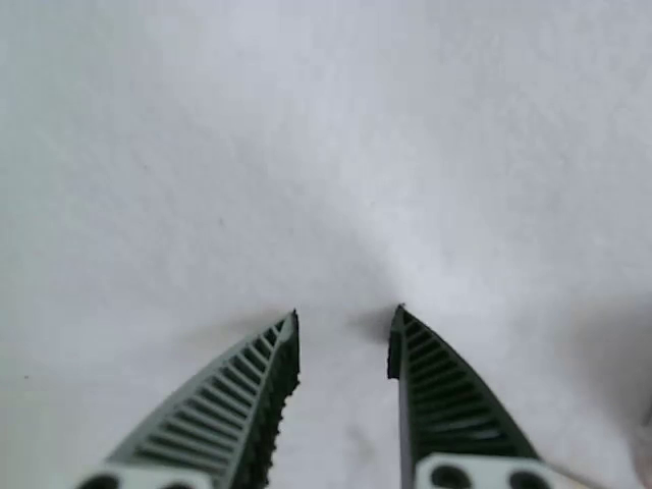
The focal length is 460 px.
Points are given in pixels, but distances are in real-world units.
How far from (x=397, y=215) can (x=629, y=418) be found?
3.40 inches

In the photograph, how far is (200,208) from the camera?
12.2 cm

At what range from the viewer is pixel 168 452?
0.251 feet

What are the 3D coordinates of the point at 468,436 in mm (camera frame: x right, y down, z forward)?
(23, 31, 75)

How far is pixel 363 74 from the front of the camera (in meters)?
0.115

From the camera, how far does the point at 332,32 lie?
11.4 centimetres

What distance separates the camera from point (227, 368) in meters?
0.097

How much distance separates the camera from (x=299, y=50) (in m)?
0.115

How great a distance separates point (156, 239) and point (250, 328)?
0.035 meters

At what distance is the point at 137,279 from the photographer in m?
0.126

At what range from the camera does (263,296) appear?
0.412ft

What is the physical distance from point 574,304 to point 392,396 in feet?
0.179

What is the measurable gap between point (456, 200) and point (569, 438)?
7.5 cm

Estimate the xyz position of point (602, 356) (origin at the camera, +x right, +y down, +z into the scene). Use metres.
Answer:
(0.075, 0.030, 0.125)

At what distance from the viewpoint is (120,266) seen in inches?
4.96

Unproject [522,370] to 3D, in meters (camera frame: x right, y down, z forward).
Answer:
(0.054, 0.034, 0.126)

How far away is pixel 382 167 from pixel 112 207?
0.237 feet

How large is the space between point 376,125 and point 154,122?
0.187 feet
